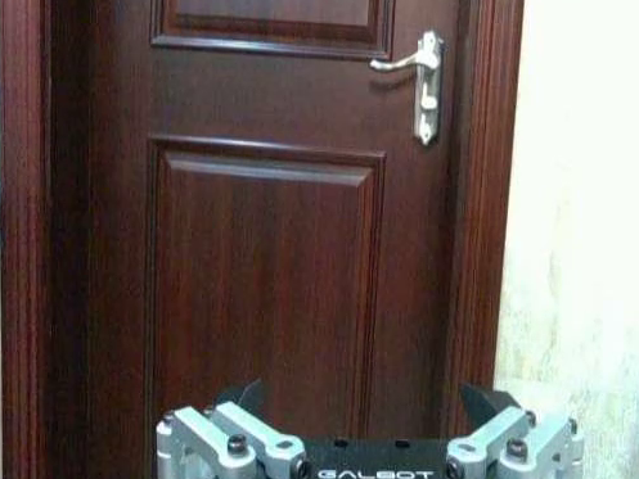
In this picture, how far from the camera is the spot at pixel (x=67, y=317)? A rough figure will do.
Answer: The depth is 75cm.
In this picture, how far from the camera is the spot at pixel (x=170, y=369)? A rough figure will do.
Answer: The depth is 79cm.
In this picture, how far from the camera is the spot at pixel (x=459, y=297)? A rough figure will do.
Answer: The depth is 63cm.
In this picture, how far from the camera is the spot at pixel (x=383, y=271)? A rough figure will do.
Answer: The depth is 74cm.
